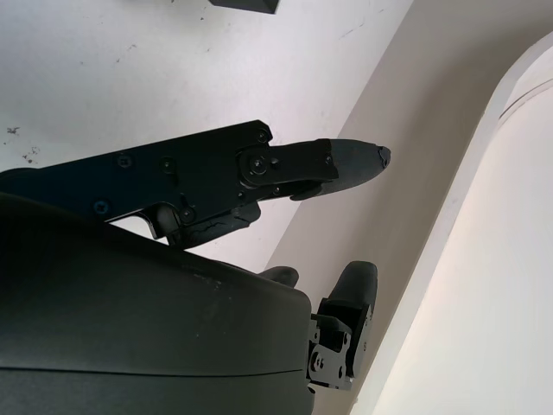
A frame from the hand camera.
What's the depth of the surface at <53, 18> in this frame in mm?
192
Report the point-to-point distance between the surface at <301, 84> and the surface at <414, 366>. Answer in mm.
500
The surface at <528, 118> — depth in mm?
666
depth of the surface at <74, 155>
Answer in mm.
237
